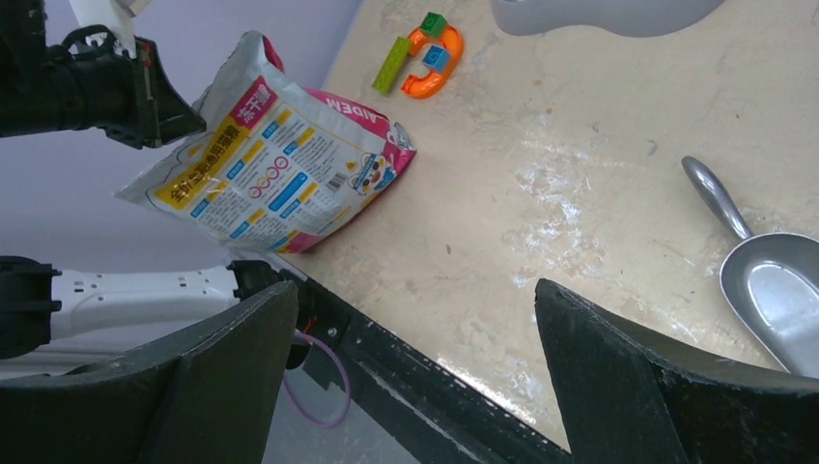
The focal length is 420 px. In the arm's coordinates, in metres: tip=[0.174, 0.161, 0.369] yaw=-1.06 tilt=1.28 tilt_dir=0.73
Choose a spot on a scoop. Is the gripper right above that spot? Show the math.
Scoop: at (773, 291)
Spot straight below the gripper: (622, 376)
Error right in the picture ≈ 0.136 m
Error up in the picture ≈ 0.064 m
Picture right, in the arm's axes = (cos(yaw), sin(yaw)) = (cos(-1.06), sin(-1.06)) = (0.489, -0.872)
Picture up, in the arm's axes = (-sin(yaw), cos(yaw)) = (0.872, 0.489)
Move = error right × picture right + error up × picture up = 0.136 × (0.489, -0.872) + 0.064 × (0.872, 0.489) = (0.122, -0.087) m
Target = tip + move = (0.174, 0.161) + (0.122, -0.087) = (0.296, 0.074) m
Distance to move = √(0.122² + (-0.087)²) = 0.150 m
Lined up (within 0.02 m)? 0.150 ≥ 0.02, so no
